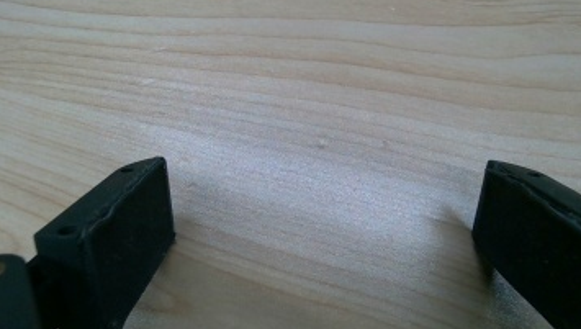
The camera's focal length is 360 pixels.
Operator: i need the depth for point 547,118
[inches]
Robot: 4.6 inches
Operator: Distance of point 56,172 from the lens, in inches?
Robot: 4.3 inches
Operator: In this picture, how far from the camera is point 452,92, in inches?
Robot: 4.8 inches
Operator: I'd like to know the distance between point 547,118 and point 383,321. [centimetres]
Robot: 8.7 centimetres
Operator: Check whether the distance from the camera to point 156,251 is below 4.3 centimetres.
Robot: no
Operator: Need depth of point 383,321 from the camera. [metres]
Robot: 0.089 metres
